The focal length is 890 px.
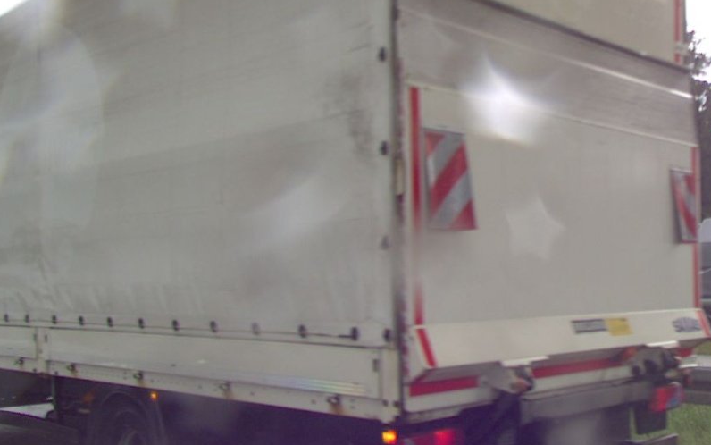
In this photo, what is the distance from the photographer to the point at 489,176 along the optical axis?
3.37m

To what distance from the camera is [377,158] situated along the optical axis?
3.83 m

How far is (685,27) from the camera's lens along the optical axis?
272 cm

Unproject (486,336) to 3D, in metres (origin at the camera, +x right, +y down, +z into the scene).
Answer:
(0.50, 0.42, 3.34)

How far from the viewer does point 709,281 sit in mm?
2633

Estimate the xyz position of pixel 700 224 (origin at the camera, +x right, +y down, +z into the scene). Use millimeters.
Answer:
(1086, 3, 2685)

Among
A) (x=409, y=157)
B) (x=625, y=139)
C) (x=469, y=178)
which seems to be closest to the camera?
(x=625, y=139)

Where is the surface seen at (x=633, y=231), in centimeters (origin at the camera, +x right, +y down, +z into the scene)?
(93, 3, 287)

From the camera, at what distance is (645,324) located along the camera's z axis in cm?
279

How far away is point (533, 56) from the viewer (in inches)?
126

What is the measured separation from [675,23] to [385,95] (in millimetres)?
1377

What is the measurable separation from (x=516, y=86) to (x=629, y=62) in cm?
49

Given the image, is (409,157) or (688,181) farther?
(409,157)

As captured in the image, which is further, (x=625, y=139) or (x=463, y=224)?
(x=463, y=224)

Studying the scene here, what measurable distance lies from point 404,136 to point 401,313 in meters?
0.71

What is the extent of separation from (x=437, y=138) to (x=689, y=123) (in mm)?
1092

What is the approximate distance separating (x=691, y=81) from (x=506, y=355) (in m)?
1.18

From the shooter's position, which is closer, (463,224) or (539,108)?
(539,108)

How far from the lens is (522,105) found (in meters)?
3.25

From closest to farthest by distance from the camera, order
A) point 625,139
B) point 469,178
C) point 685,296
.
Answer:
point 685,296, point 625,139, point 469,178

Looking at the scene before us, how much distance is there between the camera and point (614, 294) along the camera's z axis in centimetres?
290

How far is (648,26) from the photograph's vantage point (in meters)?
2.84

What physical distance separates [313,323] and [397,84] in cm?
115
